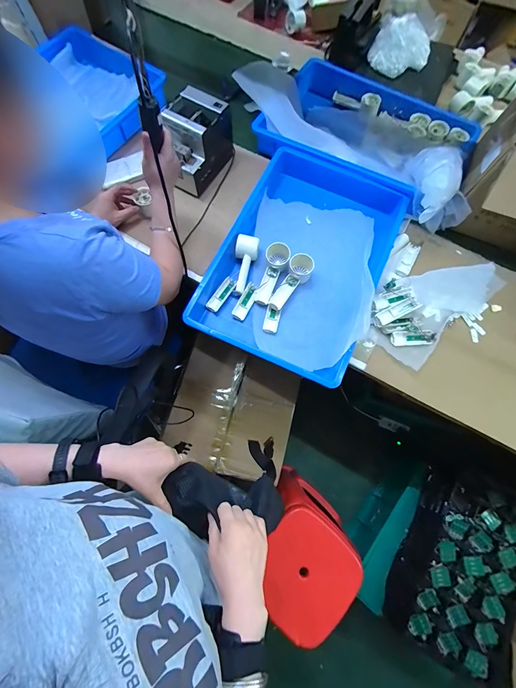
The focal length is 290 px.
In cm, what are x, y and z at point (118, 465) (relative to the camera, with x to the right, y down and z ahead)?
(-20.1, 17.6, 42.0)

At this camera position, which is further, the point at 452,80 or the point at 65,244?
the point at 452,80

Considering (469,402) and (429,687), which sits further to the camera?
(429,687)

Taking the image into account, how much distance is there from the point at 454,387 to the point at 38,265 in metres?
0.931

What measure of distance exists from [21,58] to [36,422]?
2.126 ft

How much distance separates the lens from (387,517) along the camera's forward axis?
1058 millimetres

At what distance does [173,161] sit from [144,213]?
0.196 metres

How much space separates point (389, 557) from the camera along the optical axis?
3.273 ft

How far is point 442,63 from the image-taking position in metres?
0.970

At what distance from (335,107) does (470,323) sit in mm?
781

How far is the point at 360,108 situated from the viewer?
34.81 inches

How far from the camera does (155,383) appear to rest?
0.737 meters

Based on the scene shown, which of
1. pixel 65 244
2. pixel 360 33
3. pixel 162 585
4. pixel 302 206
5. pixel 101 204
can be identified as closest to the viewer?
pixel 162 585

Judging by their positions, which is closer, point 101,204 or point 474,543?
point 101,204

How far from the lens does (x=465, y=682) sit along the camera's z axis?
1007 millimetres

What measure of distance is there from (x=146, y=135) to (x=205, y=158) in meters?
0.238

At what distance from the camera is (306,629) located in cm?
75.0

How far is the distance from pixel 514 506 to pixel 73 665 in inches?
49.49

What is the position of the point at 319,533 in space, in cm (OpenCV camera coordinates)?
(17.5, 53.9, 82.5)

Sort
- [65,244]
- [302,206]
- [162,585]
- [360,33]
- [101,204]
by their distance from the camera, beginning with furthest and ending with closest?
[360,33], [302,206], [101,204], [65,244], [162,585]

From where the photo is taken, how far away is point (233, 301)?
72.0cm

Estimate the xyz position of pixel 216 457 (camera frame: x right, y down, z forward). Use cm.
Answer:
(-14.1, 38.1, 97.2)

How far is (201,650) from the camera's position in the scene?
23.3 cm
